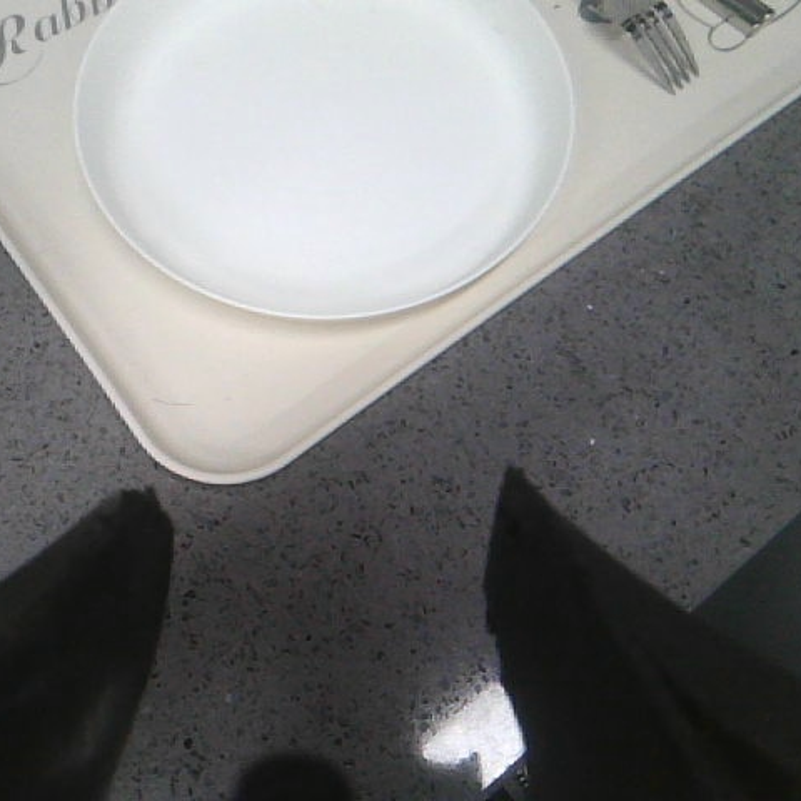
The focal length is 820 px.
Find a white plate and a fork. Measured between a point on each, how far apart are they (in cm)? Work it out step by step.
White plate: at (326, 159), depth ≈ 31.6 cm
Fork: at (668, 45), depth ≈ 33.9 cm
Gap across the image ≈ 14.9 cm
Depth gap = 33.9 - 31.6 = 2.3 cm
Total distance = √(gap across the image² + depth gap²) = √(14.9² + 2.3²) = 15.1 cm
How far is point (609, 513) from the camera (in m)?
0.266
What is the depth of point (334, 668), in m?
0.247
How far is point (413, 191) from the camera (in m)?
0.311
